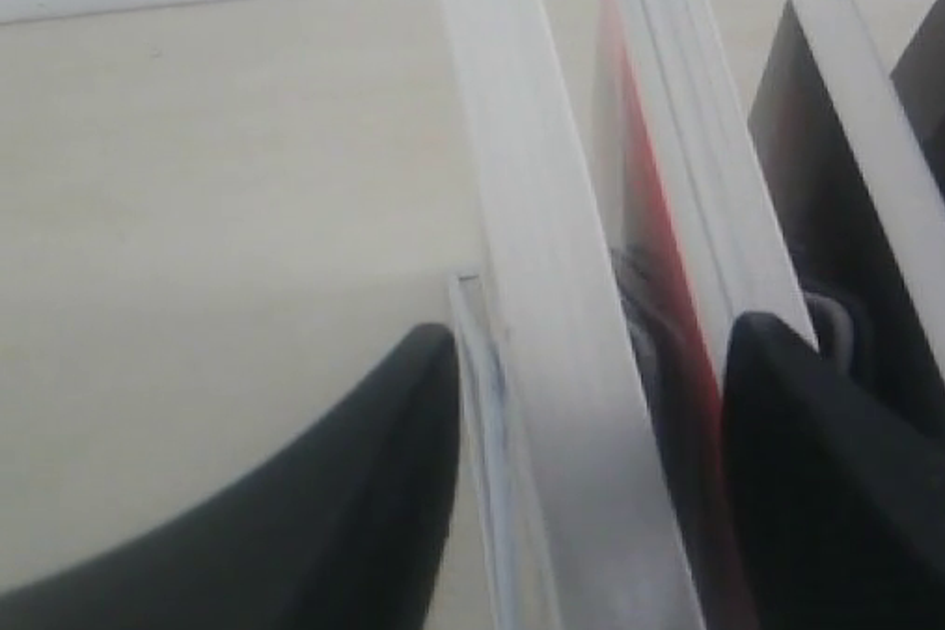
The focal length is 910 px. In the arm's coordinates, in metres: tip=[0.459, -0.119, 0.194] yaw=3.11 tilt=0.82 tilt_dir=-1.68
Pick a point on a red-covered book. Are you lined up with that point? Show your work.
Red-covered book: pixel (662, 263)
Where the gripper would land if lowered straight down: (600, 438)
Gap right in the picture ≈ 0.011 m
Gap up in the picture ≈ 0.030 m
Picture right, in the arm's axes = (cos(yaw), sin(yaw)) = (cos(3.11), sin(3.11)) = (-1.000, 0.032)
Picture up, in the arm's axes = (-sin(yaw), cos(yaw)) = (-0.032, -1.000)
Move = gap right × picture right + gap up × picture up = 0.011 × (-1.000, 0.032) + 0.030 × (-0.032, -1.000) = (-0.012, -0.030) m
Goal = tip + move = (0.459, -0.119) + (-0.012, -0.030) = (0.447, -0.149) m
Distance to move = √((-0.012)² + (-0.030)²) = 0.032 m
Lined up (within 0.02 m)? 0.032 ≥ 0.02, so no
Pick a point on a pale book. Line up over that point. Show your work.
Pale book: pixel (543, 340)
Where the gripper would land if lowered straight down: (600, 438)
Gap right in the picture ≈ -0.008 m
Gap up in the picture ≈ 0.014 m
Picture right, in the arm's axes = (cos(yaw), sin(yaw)) = (cos(3.11), sin(3.11)) = (-1.000, 0.032)
Picture up, in the arm's axes = (-sin(yaw), cos(yaw)) = (-0.032, -1.000)
Move = gap right × picture right + gap up × picture up = -0.008 × (-1.000, 0.032) + 0.014 × (-0.032, -1.000) = (0.008, -0.014) m
Goal = tip + move = (0.459, -0.119) + (0.008, -0.014) = (0.467, -0.133) m
Distance to move = √(0.008² + (-0.014)²) = 0.016 m
Lined up to begin with (within 0.02 m)? 0.016 < 0.02, so yes
